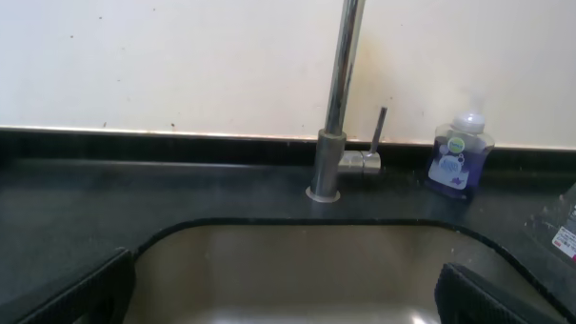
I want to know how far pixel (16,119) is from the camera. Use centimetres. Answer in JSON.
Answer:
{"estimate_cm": 43}
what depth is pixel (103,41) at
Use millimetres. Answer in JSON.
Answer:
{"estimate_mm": 406}
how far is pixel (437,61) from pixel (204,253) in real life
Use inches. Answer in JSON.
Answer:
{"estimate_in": 16}
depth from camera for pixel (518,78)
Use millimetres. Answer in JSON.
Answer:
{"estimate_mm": 455}
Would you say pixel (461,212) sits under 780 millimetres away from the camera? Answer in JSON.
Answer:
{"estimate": true}
